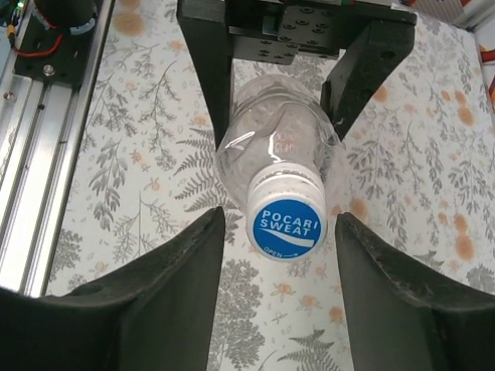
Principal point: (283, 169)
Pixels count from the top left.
Could you estimate the x, y, z coordinates of the blue label relative to the camera? I'd like them in cm, and the axes are x forward, y left, z up.
(14.0, -0.1, -2.1)

